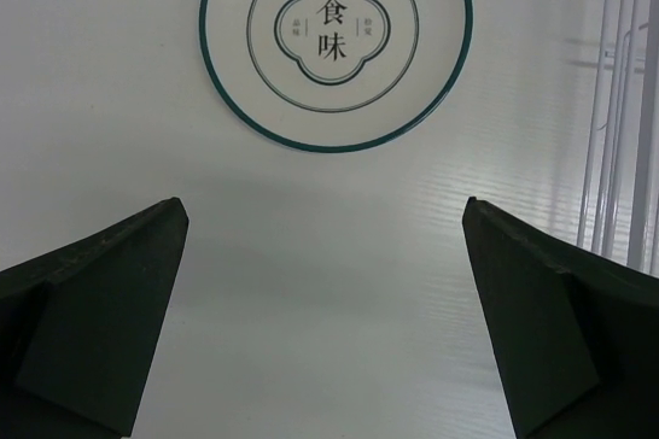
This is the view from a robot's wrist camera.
The distance from the fingertips to the dish rack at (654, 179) is 25.8 centimetres.
